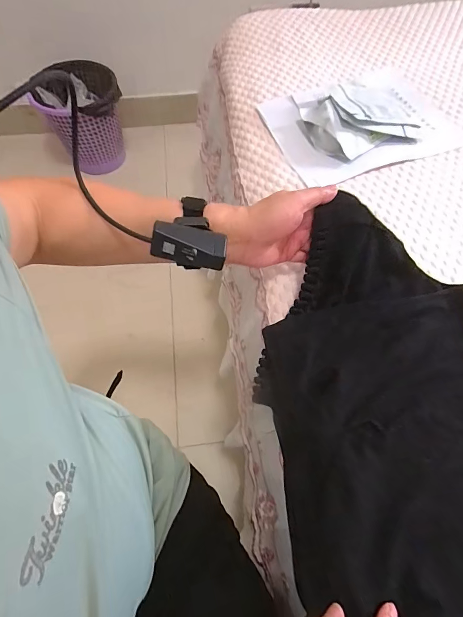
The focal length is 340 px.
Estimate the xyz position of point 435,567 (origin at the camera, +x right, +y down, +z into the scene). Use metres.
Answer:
(0.184, 0.234, 0.311)

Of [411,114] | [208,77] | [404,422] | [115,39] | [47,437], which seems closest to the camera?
[47,437]

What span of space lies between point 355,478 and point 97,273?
3.045 feet

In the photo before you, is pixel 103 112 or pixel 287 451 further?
pixel 103 112

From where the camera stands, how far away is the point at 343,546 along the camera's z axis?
0.324 meters

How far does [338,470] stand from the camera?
1.168 ft

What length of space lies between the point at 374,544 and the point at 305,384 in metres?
0.160

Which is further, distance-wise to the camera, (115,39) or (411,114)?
(115,39)

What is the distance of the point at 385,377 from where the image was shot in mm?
386

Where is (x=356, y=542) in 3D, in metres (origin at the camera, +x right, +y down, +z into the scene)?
(0.118, 0.220, 0.323)

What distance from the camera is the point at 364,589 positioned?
301 millimetres

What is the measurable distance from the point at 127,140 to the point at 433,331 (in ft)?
4.353

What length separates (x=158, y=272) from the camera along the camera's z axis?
107.2 cm

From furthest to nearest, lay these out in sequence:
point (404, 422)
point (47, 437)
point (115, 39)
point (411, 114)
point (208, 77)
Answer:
point (115, 39) → point (208, 77) → point (411, 114) → point (404, 422) → point (47, 437)

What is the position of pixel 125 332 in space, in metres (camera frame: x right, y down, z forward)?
(-0.312, 0.072, 1.011)

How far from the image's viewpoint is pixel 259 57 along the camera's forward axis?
64.5cm

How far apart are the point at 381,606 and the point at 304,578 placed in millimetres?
66

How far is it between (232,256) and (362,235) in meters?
0.158

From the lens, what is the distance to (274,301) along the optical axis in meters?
0.453

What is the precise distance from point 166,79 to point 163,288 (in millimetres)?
692

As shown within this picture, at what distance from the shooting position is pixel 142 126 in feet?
4.285

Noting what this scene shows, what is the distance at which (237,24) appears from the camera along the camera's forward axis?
0.683m

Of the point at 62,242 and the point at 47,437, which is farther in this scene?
the point at 62,242
